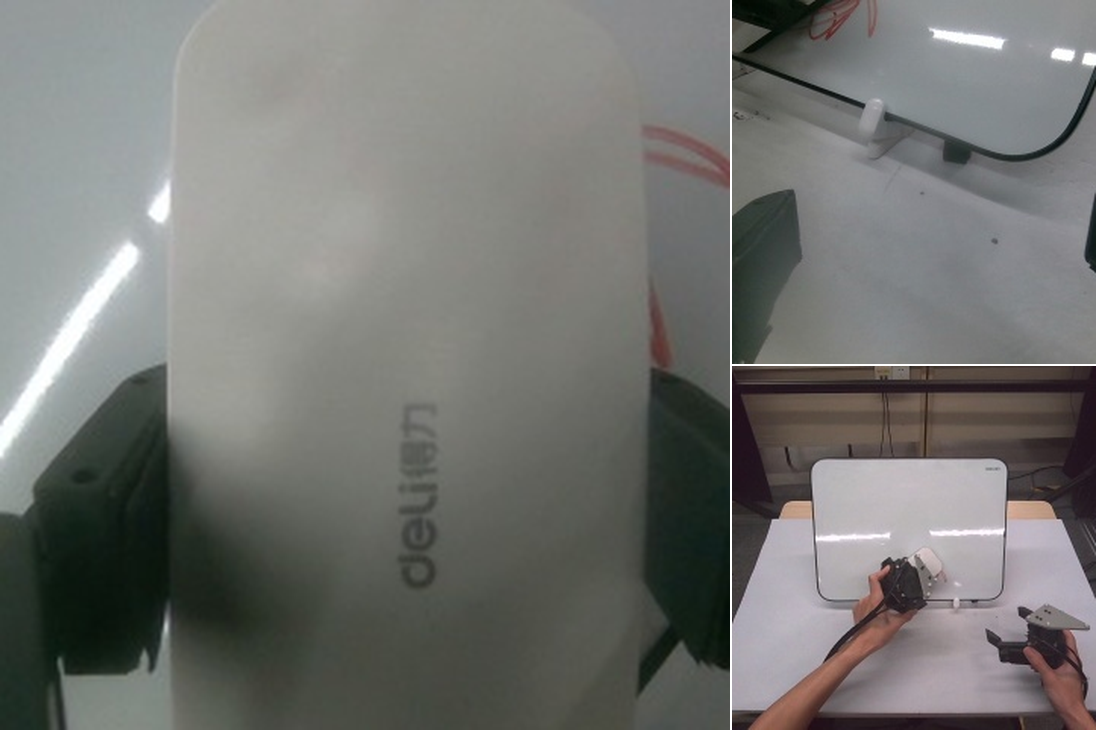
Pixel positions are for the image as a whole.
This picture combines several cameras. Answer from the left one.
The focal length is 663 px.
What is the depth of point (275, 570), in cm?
8.1
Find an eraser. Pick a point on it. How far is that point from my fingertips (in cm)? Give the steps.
Where the fingertips would meet: pixel (391, 408), depth ≈ 11.4 cm
Eraser: pixel (406, 378), depth ≈ 8.0 cm
Ahead = object depth − fingertip depth = 8.0 − 11.4 = -3.4 cm
Right of the fingertips ≈ -0.1 cm
Down from the fingertips ≈ -0.6 cm
Total distance = √(ahead² + right² + down²) = √((-3.4)² + (-0.1)² + (-0.6)²) = 3.5 cm
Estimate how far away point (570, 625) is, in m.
0.082
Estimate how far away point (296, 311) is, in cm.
8.0
